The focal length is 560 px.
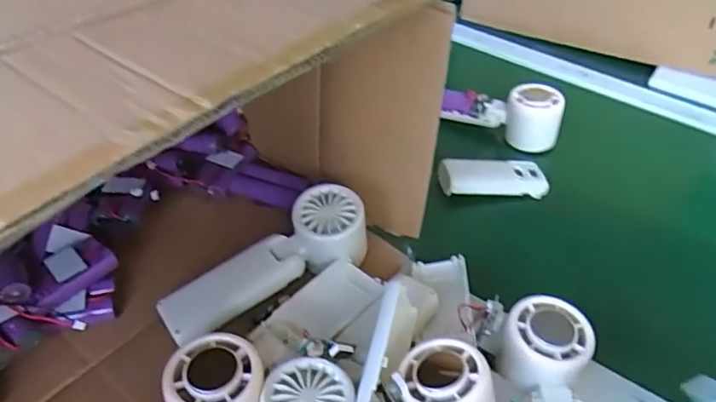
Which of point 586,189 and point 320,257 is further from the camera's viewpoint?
point 586,189

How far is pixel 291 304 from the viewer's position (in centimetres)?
40.1

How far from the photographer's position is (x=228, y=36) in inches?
10.74

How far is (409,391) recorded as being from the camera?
0.332 m

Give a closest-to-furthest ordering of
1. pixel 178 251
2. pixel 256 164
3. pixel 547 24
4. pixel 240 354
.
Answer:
pixel 240 354 → pixel 178 251 → pixel 256 164 → pixel 547 24

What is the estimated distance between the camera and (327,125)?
0.468 metres

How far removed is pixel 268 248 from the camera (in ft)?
1.400

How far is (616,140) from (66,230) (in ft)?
1.919

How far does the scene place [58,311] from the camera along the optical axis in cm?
39.0

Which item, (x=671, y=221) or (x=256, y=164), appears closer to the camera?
(x=256, y=164)

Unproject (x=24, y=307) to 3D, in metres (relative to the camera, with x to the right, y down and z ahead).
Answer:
(-0.221, 0.070, 0.372)

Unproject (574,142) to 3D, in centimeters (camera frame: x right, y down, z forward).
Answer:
(26.1, -7.0, 67.9)

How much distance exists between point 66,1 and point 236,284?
0.222m

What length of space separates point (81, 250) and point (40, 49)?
0.196 m

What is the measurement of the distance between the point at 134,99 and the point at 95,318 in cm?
23.5

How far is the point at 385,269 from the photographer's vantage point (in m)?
0.466

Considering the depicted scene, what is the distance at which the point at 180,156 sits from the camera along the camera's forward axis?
0.500 metres

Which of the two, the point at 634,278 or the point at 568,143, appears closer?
the point at 634,278

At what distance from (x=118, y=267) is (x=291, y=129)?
0.184m

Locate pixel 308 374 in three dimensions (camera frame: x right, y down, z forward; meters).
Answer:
(-0.030, 0.104, 0.338)

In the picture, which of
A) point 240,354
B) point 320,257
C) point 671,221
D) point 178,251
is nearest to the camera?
point 240,354

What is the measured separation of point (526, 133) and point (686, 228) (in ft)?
0.654

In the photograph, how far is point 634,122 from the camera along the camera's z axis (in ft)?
2.173
